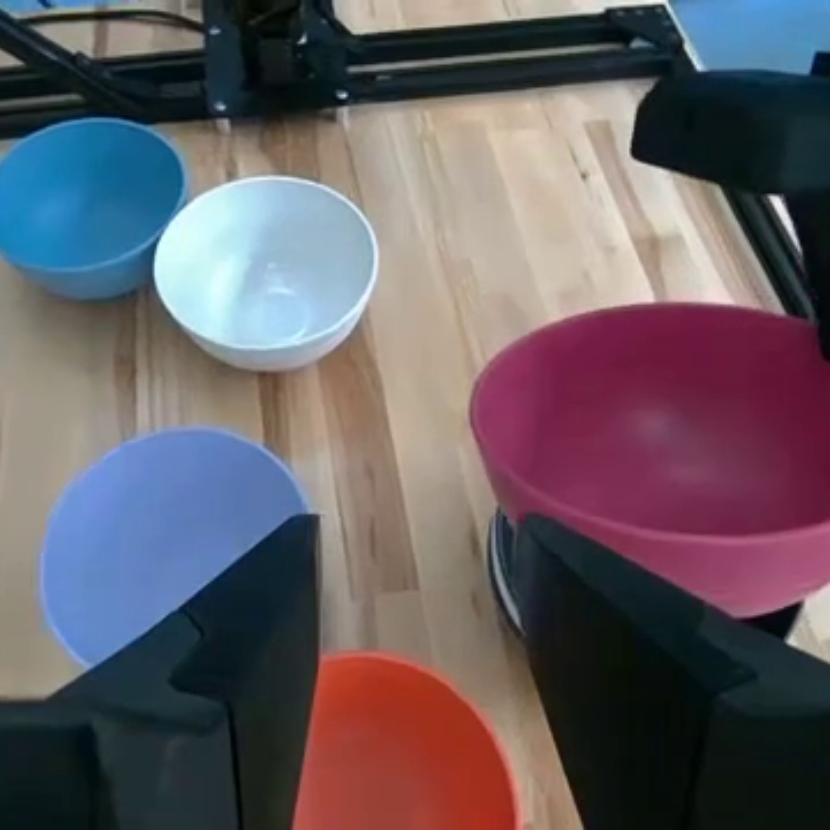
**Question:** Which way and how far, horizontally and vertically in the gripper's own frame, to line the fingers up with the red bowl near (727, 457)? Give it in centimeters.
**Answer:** right 15.0 centimeters; down 7.3 centimeters

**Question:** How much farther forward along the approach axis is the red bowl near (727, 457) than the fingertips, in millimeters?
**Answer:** 199 millimeters

